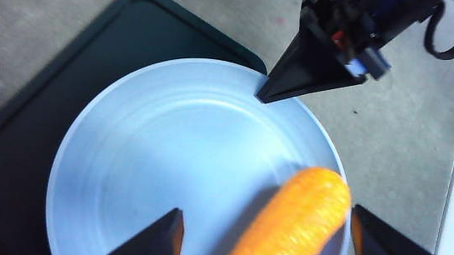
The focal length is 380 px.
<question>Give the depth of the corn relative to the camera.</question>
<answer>roughly 0.241 m</answer>
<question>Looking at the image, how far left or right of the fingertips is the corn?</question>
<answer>right: 0.003 m</answer>
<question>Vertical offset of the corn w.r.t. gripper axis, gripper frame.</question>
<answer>down: 0.088 m</answer>
